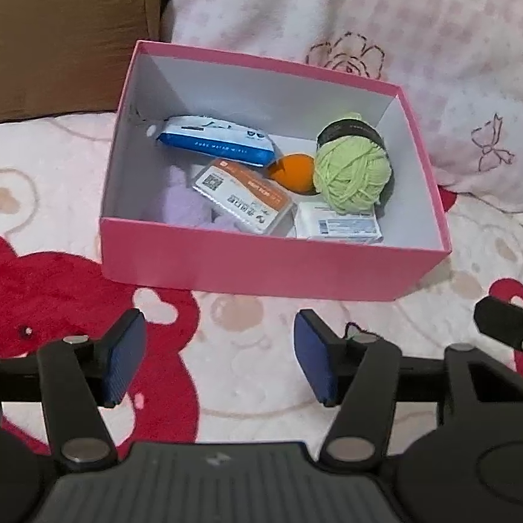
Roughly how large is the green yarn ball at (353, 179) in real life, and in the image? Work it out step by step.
Real size ≈ 7.6 cm
Opposite edges: (353, 135), (353, 213)
Apparent size = 213 - 135 = 78 px
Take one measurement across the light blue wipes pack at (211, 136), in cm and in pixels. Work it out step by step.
Real size ≈ 11.1 cm
Opposite edges: (164, 125), (275, 152)
Apparent size = √((275 - 164)² + (152 - 125)²) = 114 px
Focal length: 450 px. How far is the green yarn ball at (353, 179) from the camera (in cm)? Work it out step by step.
Distance from the camera = focal length × real size / apparent size = 450 × 7.6 / 78 = 43.8 cm
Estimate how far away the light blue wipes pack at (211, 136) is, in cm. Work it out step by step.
Distance from the camera = focal length × real size / apparent size = 450 × 11.1 / 114 = 43.8 cm
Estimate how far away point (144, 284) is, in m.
0.392
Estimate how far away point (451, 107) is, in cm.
46.1
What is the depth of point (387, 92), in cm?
45.2
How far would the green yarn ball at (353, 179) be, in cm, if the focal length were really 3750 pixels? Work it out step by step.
Distance from the camera = focal length × real size / apparent size = 3750 × 7.6 / 78 = 365.4 cm
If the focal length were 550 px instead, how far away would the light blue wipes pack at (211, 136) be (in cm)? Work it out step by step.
Distance from the camera = focal length × real size / apparent size = 550 × 11.1 / 114 = 53.6 cm
